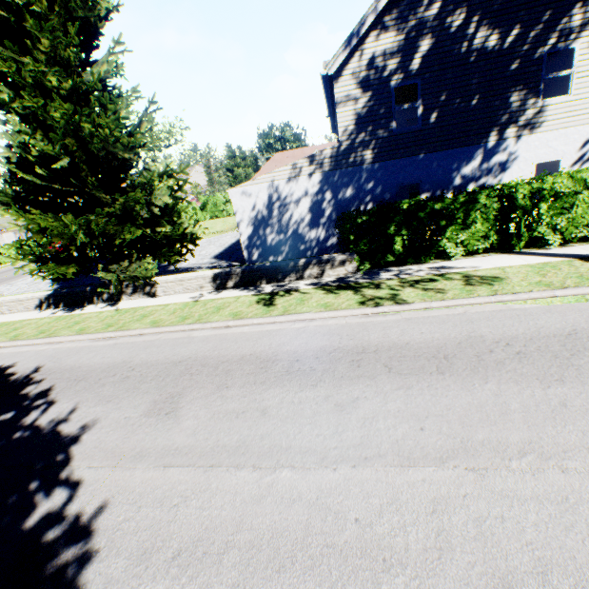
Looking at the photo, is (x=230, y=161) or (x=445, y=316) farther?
(x=230, y=161)

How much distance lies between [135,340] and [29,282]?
17285mm

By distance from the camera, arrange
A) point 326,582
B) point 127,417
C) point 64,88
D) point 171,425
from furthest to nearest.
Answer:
point 64,88 → point 127,417 → point 171,425 → point 326,582

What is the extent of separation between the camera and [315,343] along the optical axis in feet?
22.8

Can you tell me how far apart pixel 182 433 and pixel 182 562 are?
1958 mm

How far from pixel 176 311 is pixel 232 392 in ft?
17.2

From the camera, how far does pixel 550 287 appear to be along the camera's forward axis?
287 inches

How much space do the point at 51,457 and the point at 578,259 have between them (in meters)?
12.9

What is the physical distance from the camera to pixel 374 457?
13.2ft

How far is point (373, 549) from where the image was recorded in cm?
307

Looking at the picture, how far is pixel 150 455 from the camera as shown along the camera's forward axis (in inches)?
184

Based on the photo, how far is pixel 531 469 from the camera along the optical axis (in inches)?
139

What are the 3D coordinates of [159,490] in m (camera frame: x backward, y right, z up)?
(-4.08, -1.81, -2.62)

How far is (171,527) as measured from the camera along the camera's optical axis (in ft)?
11.8

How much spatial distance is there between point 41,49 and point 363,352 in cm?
1263

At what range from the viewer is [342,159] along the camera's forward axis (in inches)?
490

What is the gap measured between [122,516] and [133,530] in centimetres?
31

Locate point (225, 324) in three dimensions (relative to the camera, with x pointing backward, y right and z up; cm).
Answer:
(-853, -195, -85)

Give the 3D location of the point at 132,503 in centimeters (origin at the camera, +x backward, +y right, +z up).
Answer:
(-397, -211, -272)

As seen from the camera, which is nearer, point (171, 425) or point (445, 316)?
point (171, 425)

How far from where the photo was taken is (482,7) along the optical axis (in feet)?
33.3

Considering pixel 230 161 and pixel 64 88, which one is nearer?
pixel 64 88

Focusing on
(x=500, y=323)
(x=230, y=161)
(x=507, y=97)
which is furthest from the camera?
(x=230, y=161)
